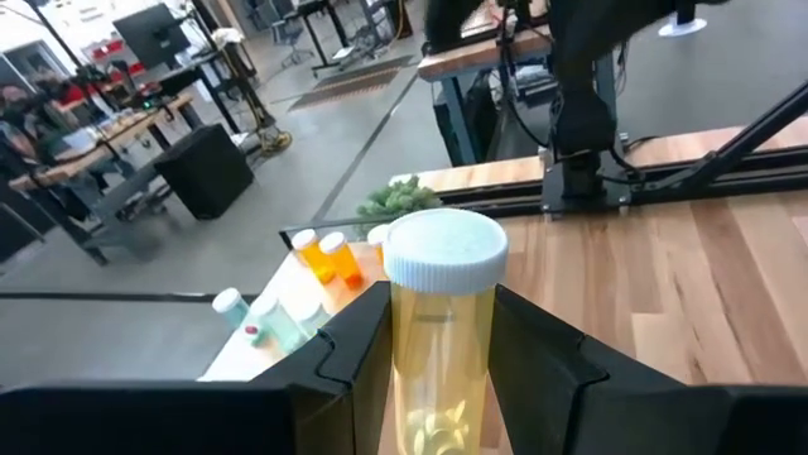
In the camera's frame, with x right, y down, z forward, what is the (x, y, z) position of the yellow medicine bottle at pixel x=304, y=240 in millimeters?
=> -109, 10, 439
